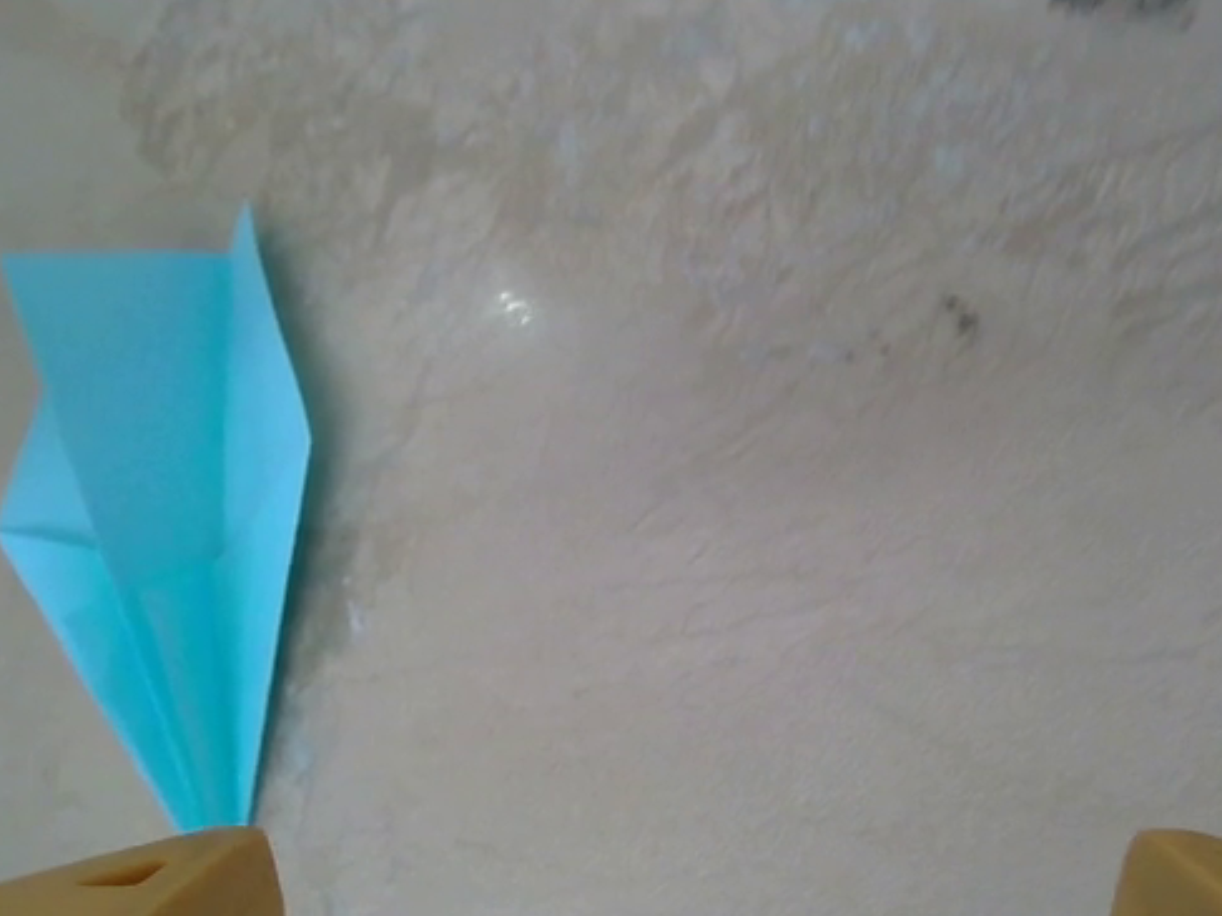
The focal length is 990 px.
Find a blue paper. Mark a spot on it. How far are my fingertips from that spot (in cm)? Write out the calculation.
Where the fingertips would meet: at (696, 875), depth ≈ 9.4 cm
Blue paper: at (146, 525), depth ≈ 29.2 cm
Forward = object depth - fingertip depth = 29.2 - 9.4 = 19.8 cm
Right of the fingertips ≈ -16.2 cm
Down from the fingertips ≈ -3.2 cm
Straight-line distance = √(forward² + right² + down²) = √(19.8² + (-16.2)² + (-3.2)²) = 25.8 cm
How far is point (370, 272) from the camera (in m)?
0.295
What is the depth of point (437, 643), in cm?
26.3
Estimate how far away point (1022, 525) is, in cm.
19.4
